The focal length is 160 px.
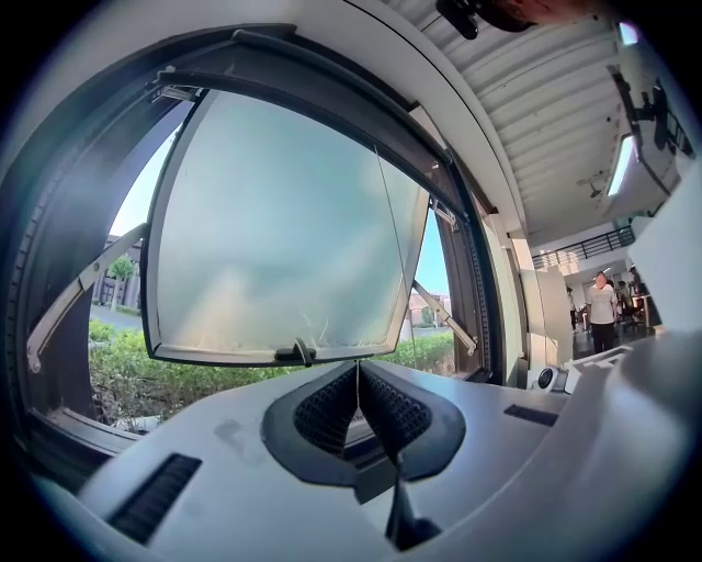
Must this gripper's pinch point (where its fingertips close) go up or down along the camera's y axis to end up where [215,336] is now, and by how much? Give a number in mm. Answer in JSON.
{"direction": "down", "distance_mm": 90}

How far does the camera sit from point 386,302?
0.619 m

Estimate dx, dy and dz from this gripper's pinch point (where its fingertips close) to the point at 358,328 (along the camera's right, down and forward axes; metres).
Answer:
(0.005, 0.120, 0.458)

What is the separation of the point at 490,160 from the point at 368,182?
5.015ft

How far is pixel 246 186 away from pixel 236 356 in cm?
42.7

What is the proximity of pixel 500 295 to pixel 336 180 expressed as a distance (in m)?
0.599

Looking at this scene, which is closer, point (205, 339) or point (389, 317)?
point (205, 339)

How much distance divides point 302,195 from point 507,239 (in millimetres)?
2235

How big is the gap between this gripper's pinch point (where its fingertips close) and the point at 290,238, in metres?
0.383

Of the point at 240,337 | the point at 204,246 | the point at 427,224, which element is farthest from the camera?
the point at 427,224

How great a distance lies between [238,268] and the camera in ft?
1.158

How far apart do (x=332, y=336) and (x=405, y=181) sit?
0.630 metres

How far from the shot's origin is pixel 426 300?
55.6 centimetres

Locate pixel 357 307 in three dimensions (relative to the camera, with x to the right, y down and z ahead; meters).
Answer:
(0.008, 0.096, 0.553)

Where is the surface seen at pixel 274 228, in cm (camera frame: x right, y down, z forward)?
(-20.1, -12.8, 38.5)

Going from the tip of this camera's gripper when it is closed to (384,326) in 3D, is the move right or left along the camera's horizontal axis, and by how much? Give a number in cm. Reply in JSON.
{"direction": "right", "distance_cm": 10.9}

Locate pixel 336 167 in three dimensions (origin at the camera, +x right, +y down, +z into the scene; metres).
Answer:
(-0.054, -0.332, 0.435)

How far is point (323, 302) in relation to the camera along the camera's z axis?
0.487 metres

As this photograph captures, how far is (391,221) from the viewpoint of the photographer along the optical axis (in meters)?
0.571

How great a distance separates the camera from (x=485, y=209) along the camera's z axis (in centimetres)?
162.3

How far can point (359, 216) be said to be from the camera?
0.505 m

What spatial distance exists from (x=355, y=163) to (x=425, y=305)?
1.788ft

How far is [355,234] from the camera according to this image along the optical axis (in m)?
0.510

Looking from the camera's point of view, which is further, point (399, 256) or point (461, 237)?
point (399, 256)

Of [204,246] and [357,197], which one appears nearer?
[204,246]

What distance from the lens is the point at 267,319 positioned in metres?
0.405

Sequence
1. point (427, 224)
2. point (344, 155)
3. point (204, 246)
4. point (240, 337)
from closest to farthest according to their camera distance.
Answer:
point (204, 246), point (240, 337), point (344, 155), point (427, 224)
